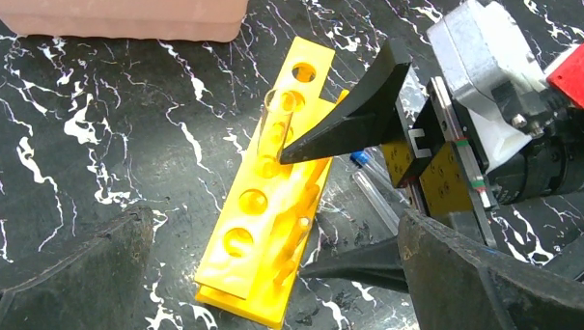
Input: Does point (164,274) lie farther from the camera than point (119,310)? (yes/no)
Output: yes
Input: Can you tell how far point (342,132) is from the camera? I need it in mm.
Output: 286 millimeters
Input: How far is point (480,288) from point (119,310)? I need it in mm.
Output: 96 millimeters
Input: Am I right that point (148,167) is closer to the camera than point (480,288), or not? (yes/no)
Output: no
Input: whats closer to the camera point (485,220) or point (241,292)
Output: point (485,220)
